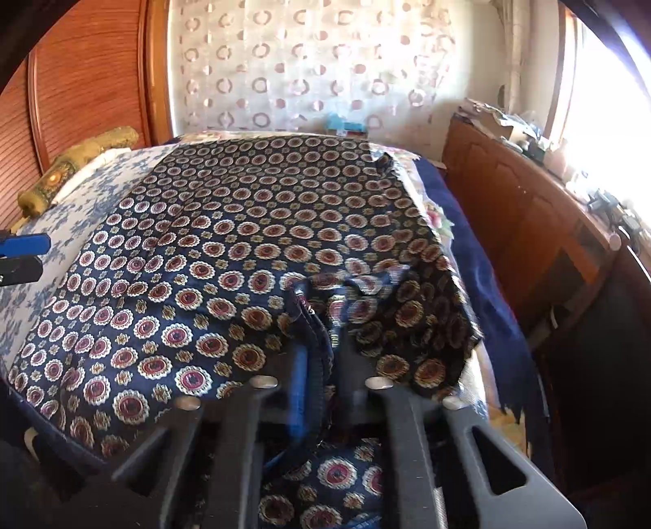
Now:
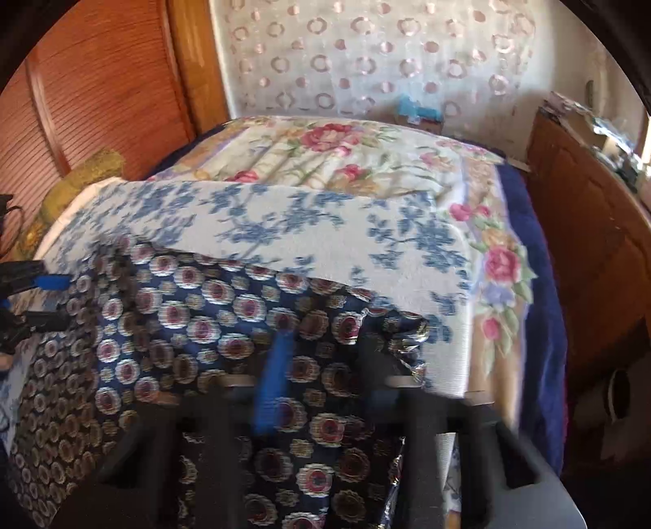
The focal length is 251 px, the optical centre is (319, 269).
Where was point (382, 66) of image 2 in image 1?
[314, 87]
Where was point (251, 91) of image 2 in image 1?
[195, 111]
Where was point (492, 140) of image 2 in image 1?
[410, 146]
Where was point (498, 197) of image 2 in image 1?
[417, 180]
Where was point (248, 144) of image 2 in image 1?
hidden
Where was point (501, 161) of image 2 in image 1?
[418, 157]
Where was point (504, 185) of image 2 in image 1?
[421, 172]
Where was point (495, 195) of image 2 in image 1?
[414, 179]
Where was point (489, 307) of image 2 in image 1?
hidden
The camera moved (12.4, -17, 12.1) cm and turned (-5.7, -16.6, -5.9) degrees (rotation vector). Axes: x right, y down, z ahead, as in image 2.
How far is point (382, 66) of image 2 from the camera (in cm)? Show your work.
In image 1: (314, 87)
Lens distortion: too large to triangulate
Depth ≈ 120.2 cm
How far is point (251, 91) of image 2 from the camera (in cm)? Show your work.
In image 1: (195, 111)
Lens distortion: too large to triangulate
Depth ≈ 161.3 cm
